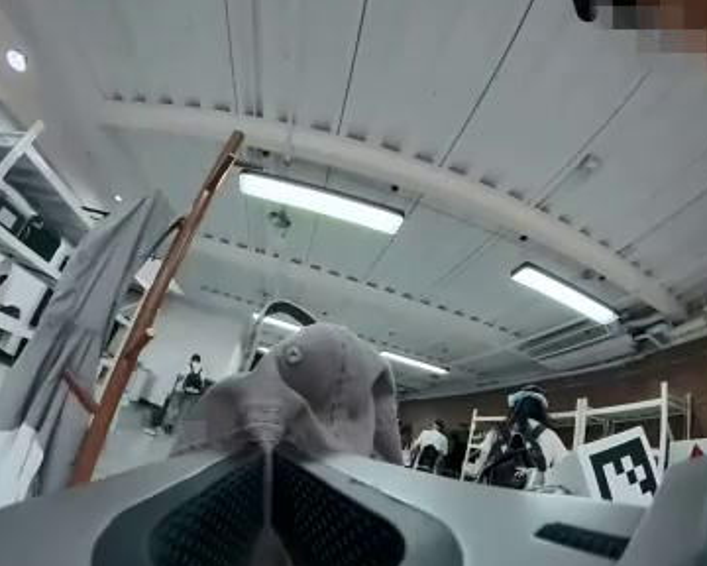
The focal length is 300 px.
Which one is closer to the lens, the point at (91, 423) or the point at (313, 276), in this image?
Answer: The point at (91, 423)
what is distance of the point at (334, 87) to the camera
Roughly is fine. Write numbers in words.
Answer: One hundred sixty-seven centimetres
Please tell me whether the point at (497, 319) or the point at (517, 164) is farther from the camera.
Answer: The point at (497, 319)
